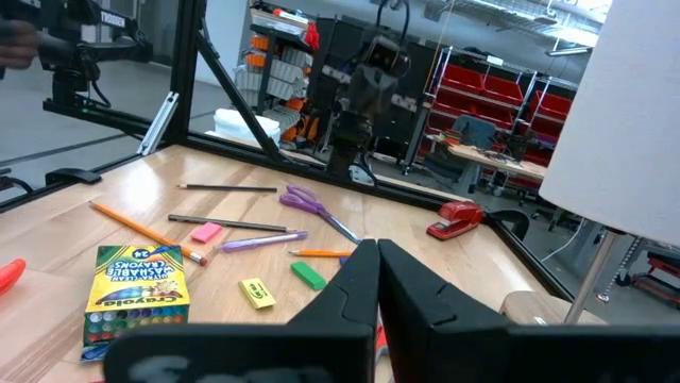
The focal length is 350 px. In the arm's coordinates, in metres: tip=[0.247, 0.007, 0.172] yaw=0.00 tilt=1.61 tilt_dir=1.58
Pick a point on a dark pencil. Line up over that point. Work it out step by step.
Dark pencil: at (181, 218)
Where the gripper would land: below the image
Error right in the image ≈ -0.186 m
Error up in the image ≈ 0.319 m
Image right, in the arm's axes = (cos(yaw), sin(yaw)) = (cos(0.00), sin(0.00)) = (1.000, 0.000)
Image up, in the arm's axes = (-sin(yaw), cos(yaw)) = (0.000, 1.000)
Move = error right × image right + error up × image up = -0.186 × (1.000, 0.000) + 0.319 × (0.000, 1.000) = (-0.186, 0.319) m
Goal = tip + move = (0.247, 0.007) + (-0.186, 0.319) = (0.061, 0.326) m
Distance to move = √((-0.186)² + 0.319²) = 0.369 m
Already lined up (within 0.02 m)? 0.369 ≥ 0.02, so no
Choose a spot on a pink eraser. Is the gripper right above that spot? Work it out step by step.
Pink eraser: at (206, 232)
Where the gripper would land: below the image
Error right in the image ≈ -0.144 m
Error up in the image ≈ 0.297 m
Image right, in the arm's axes = (cos(yaw), sin(yaw)) = (cos(0.00), sin(0.00)) = (1.000, 0.000)
Image up, in the arm's axes = (-sin(yaw), cos(yaw)) = (0.000, 1.000)
Move = error right × image right + error up × image up = -0.144 × (1.000, 0.000) + 0.297 × (0.000, 1.000) = (-0.144, 0.297) m
Goal = tip + move = (0.247, 0.007) + (-0.144, 0.297) = (0.103, 0.304) m
Distance to move = √((-0.144)² + 0.297²) = 0.330 m
Lined up (within 0.02 m)? 0.330 ≥ 0.02, so no
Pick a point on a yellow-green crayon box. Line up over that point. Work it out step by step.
Yellow-green crayon box: at (140, 293)
Where the gripper would land: below the image
Error right in the image ≈ -0.143 m
Error up in the image ≈ 0.142 m
Image right, in the arm's axes = (cos(yaw), sin(yaw)) = (cos(0.00), sin(0.00)) = (1.000, 0.000)
Image up, in the arm's axes = (-sin(yaw), cos(yaw)) = (0.000, 1.000)
Move = error right × image right + error up × image up = -0.143 × (1.000, 0.000) + 0.142 × (0.000, 1.000) = (-0.143, 0.142) m
Goal = tip + move = (0.247, 0.007) + (-0.143, 0.142) = (0.104, 0.149) m
Distance to move = √((-0.143)² + 0.142²) = 0.202 m
Already lined up (within 0.02 m)? 0.202 ≥ 0.02, so no
